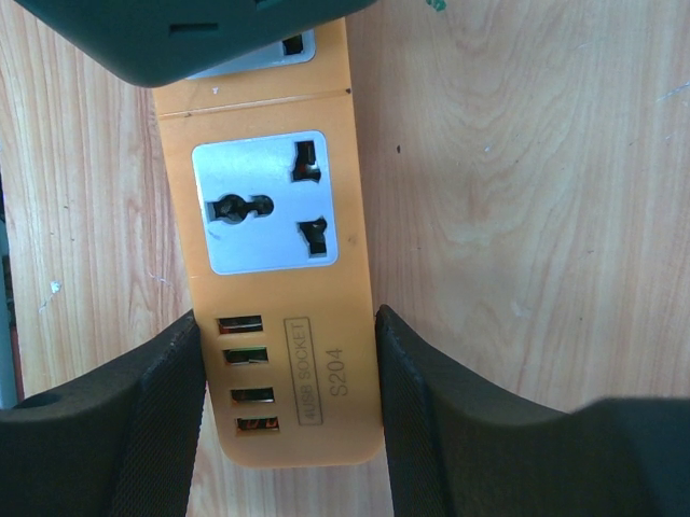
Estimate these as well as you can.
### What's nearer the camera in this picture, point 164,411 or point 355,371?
point 164,411

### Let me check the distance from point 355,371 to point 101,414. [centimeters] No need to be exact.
approx. 7cm

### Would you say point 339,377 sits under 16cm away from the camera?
yep

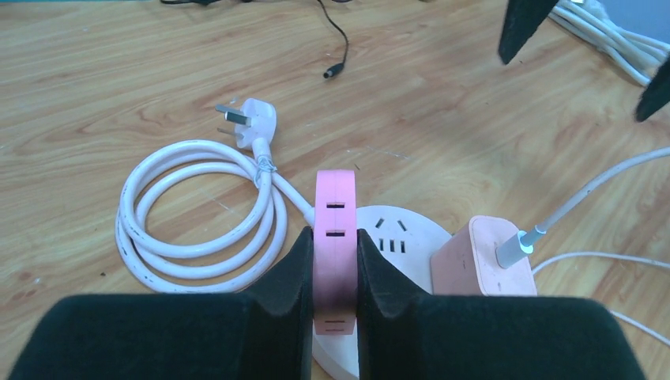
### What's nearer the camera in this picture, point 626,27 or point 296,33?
point 296,33

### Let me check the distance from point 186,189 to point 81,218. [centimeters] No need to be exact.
approx. 6cm

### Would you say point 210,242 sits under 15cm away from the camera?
nope

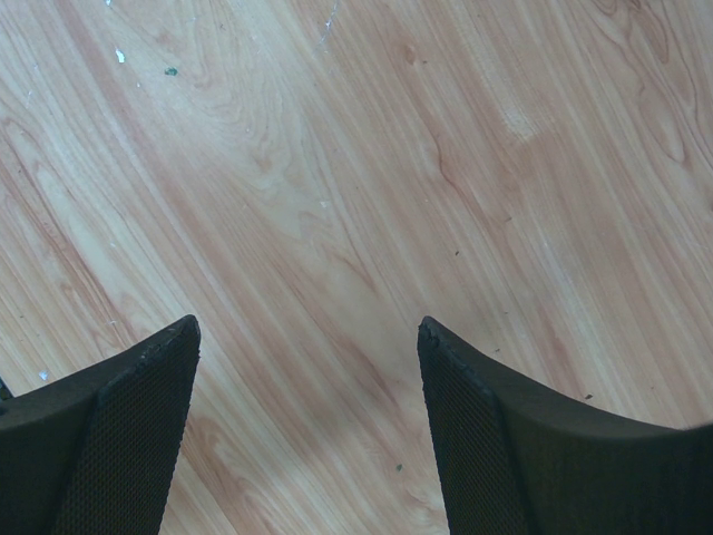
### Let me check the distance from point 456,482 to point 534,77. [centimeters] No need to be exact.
approx. 21cm

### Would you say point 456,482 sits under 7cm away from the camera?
nope

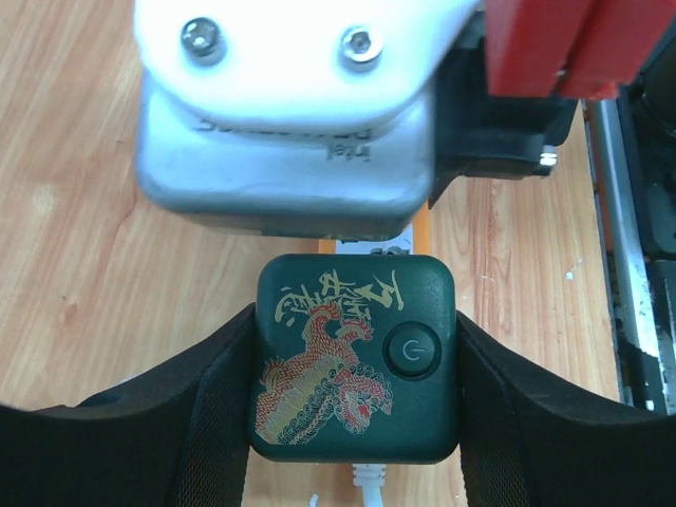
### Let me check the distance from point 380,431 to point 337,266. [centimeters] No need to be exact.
approx. 4cm

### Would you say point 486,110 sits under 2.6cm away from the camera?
nope

